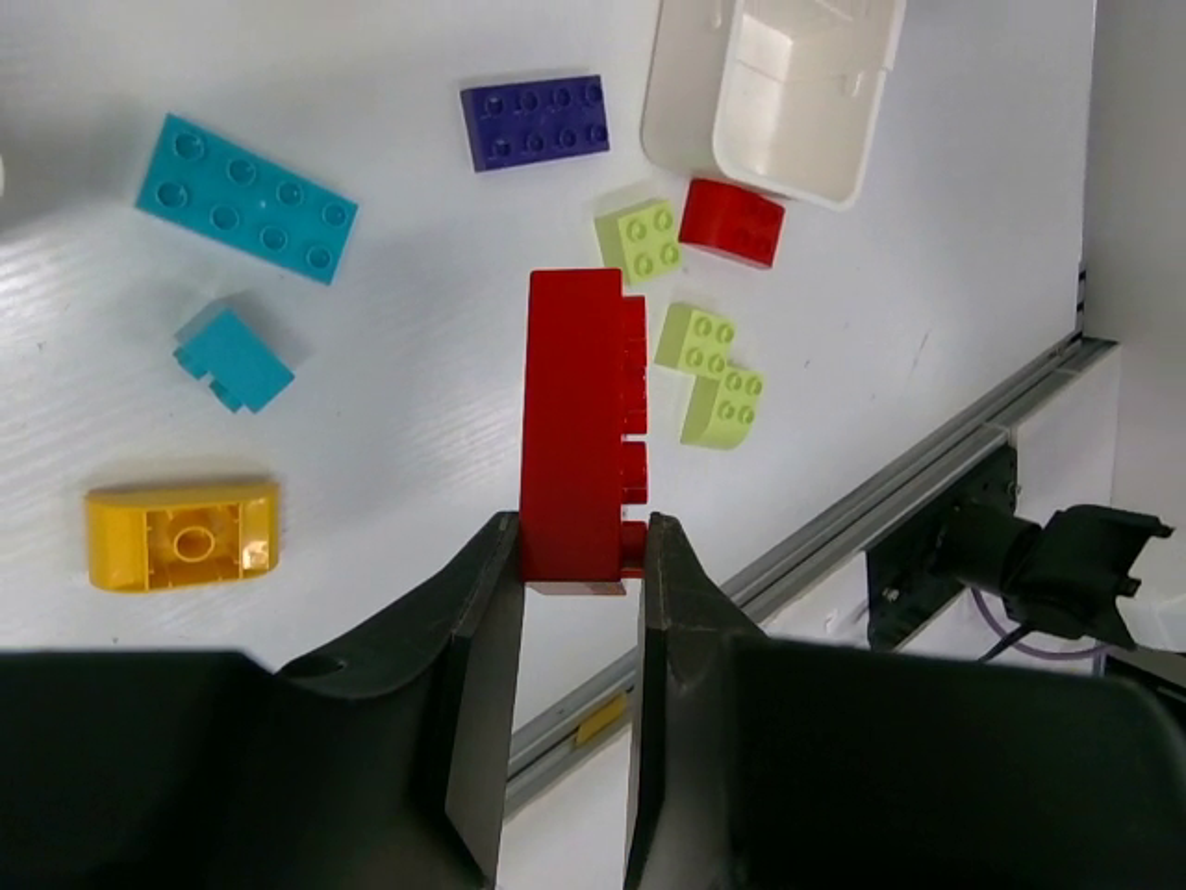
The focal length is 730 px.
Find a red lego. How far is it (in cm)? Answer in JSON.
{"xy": [731, 221], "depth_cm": 36.2}
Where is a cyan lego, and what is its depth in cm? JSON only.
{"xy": [208, 184], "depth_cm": 23.2}
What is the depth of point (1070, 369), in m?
0.66
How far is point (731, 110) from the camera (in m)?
0.36
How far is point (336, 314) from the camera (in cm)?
28.4
